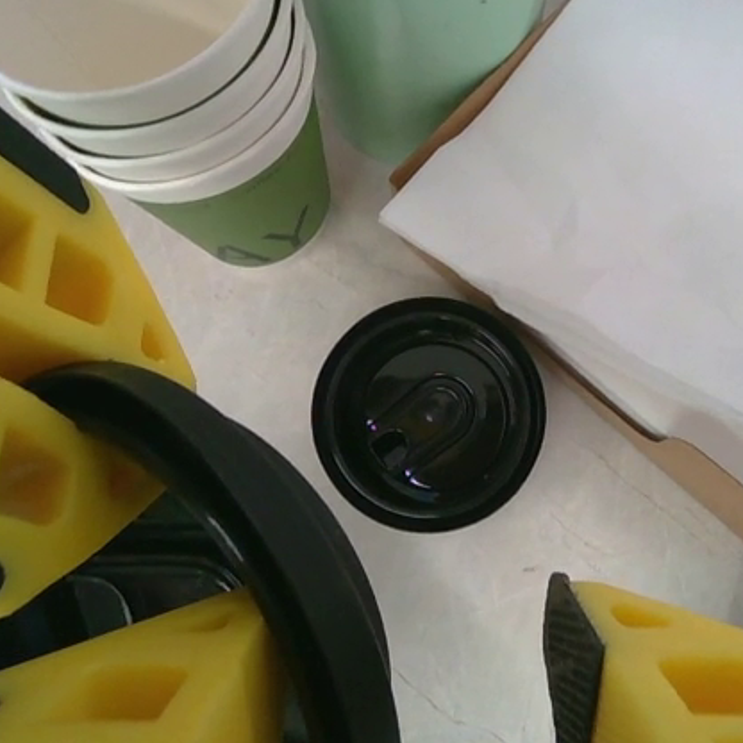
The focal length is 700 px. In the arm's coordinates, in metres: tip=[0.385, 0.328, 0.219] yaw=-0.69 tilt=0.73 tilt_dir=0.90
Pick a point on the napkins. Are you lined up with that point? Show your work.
Napkins: at (740, 193)
Spot straight below the gripper: (432, 573)
Offset right in the picture ≈ 0.124 m
Offset up in the picture ≈ 0.143 m
Picture right, in the arm's axes = (cos(yaw), sin(yaw)) = (cos(-0.69), sin(-0.69)) = (0.771, -0.637)
Picture up, in the arm's axes = (-sin(yaw), cos(yaw)) = (0.637, 0.771)
Move = offset right * picture right + offset up * picture up = 0.124 * (0.771, -0.637) + 0.143 * (0.637, 0.771) = (0.187, 0.031) m
Goal = tip + move = (0.385, 0.328) + (0.187, 0.031) = (0.572, 0.359) m
Length of the move = sqrt(0.187^2 + 0.031^2) = 0.190 m
Lined up (within 0.02 m)? 0.190 >= 0.02, so no
